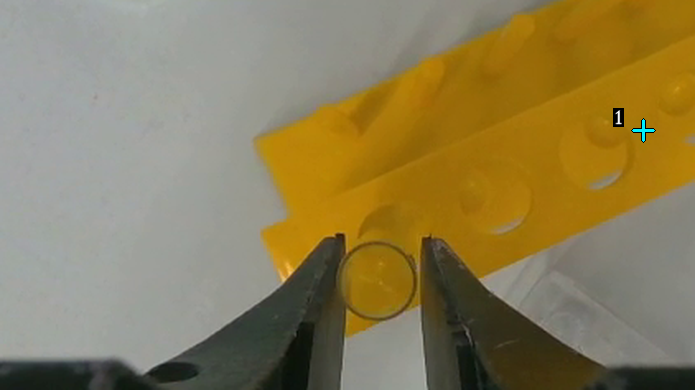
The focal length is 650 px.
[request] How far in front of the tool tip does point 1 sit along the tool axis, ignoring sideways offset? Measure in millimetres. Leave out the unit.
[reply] 47
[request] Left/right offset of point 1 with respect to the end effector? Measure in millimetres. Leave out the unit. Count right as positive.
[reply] 76
